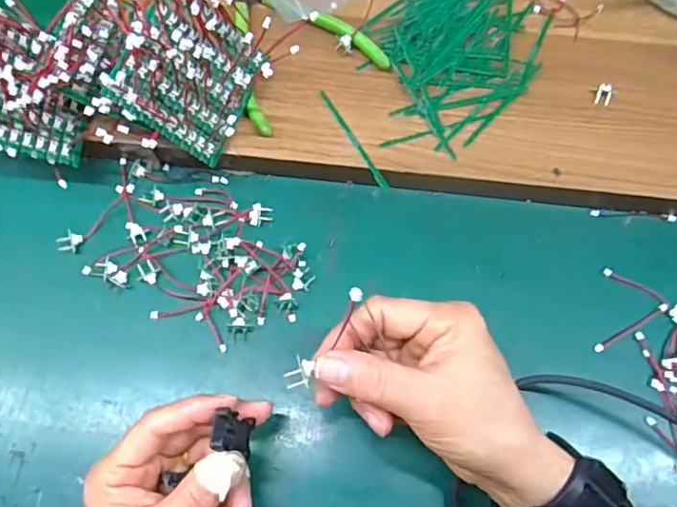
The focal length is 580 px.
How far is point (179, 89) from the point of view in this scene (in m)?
0.35

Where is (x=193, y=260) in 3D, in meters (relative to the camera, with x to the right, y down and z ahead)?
(-0.097, 0.004, 0.385)

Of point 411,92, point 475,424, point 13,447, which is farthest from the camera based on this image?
point 411,92

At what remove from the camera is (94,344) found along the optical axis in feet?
1.21

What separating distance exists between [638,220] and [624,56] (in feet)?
0.40

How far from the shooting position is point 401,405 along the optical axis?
257 mm

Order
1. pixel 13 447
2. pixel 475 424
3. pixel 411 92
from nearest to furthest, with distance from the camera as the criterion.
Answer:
pixel 475 424 → pixel 13 447 → pixel 411 92

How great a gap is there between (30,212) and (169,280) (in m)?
0.11

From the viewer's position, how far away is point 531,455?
26.6 cm

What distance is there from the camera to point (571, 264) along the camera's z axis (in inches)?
15.47

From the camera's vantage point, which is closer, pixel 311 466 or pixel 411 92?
pixel 311 466

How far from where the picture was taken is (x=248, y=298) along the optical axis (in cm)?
37.4

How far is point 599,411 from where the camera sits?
0.37 meters

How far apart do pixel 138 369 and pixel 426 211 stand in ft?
0.71

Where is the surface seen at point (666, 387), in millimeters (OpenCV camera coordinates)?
(207, 85, 366)

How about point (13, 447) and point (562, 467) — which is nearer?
point (562, 467)

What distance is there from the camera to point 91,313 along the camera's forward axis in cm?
37.4

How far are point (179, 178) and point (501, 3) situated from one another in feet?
0.89

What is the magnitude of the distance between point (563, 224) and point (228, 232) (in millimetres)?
231

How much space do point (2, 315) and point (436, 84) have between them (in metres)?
0.33

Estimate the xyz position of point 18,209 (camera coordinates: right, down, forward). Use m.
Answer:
(-0.222, -0.030, 0.398)

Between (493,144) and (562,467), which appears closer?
(562,467)

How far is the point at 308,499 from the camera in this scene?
13.63 inches
